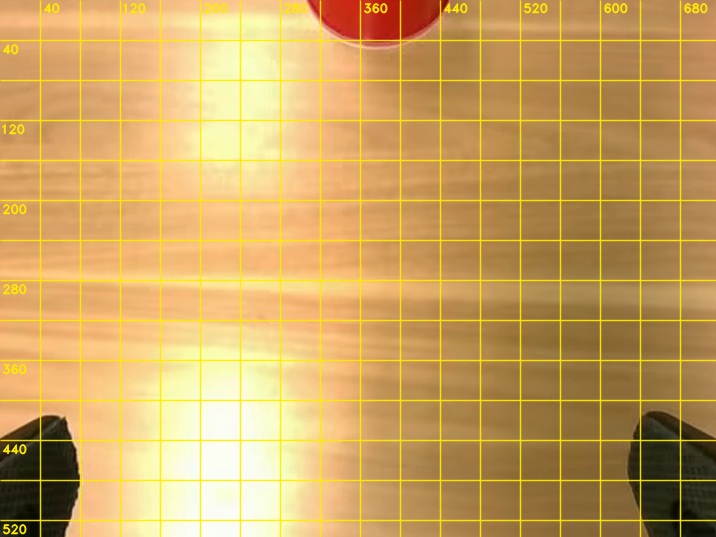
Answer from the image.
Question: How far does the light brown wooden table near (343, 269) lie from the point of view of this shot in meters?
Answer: 0.326

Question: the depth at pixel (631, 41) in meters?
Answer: 0.349

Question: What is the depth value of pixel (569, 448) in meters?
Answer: 0.308

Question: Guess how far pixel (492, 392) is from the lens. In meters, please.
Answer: 0.314

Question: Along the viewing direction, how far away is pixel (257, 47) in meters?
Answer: 0.350

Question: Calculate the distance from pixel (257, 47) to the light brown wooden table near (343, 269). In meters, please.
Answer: 0.147

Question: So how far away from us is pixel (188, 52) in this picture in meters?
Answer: 0.350

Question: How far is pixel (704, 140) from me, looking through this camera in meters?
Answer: 0.337

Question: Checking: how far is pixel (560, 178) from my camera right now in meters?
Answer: 0.334

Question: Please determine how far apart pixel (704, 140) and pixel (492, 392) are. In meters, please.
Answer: 0.192

